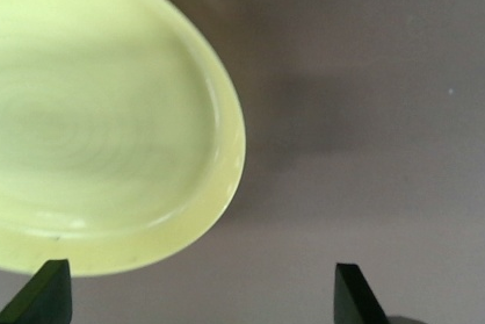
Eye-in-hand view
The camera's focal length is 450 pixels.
fingertips to the yellow plate seen at [51, 115] along approach axis = 4.4 cm
horizontal and vertical TCP correction for the yellow plate seen at [51, 115] = 7.2 cm left and 5.2 cm up
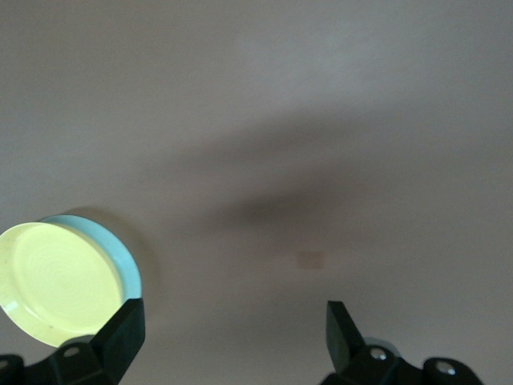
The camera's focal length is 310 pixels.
fingertips to the yellow plate seen at [61, 288] along approach axis = 24.2 cm
